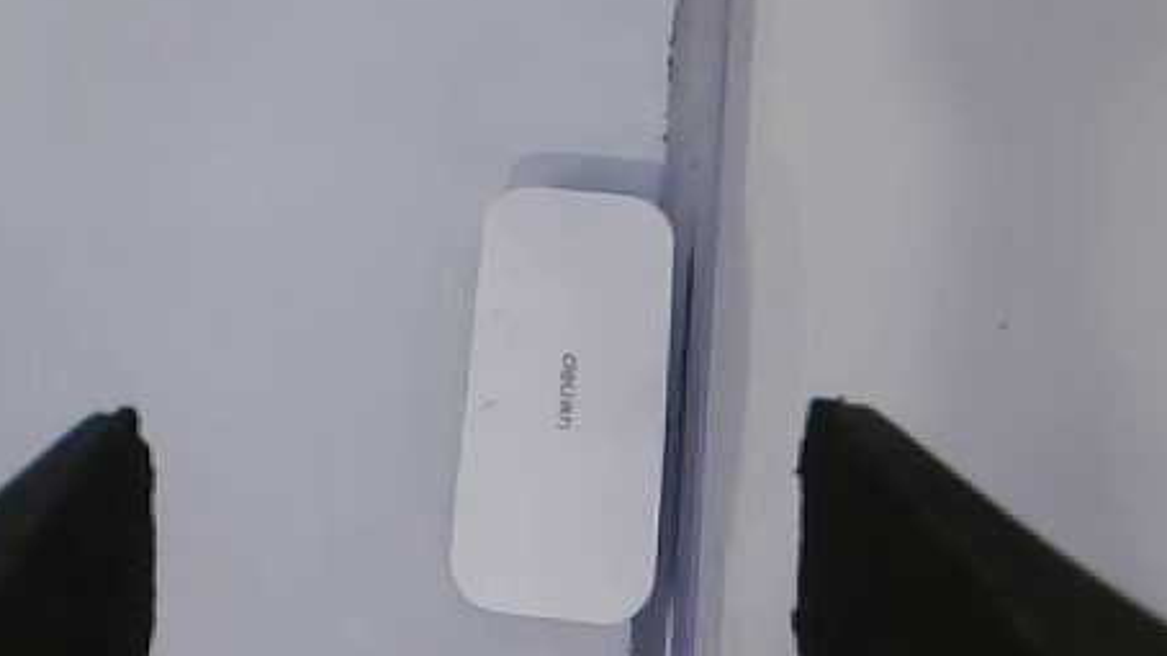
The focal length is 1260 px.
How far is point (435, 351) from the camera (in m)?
0.419
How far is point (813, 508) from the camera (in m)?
0.115
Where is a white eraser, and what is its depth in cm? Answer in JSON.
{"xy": [571, 320], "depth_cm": 39.2}
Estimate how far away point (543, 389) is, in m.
0.386
